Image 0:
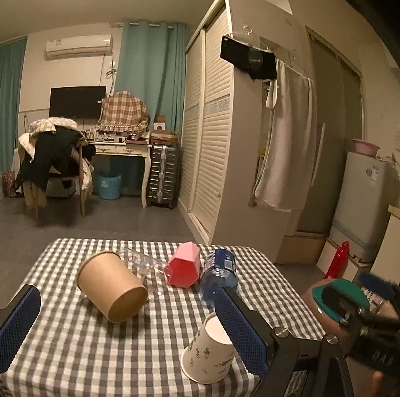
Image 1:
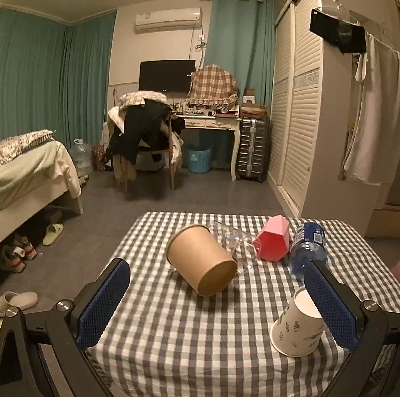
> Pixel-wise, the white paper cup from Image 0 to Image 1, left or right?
Right.
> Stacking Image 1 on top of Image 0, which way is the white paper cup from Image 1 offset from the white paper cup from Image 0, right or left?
Right.
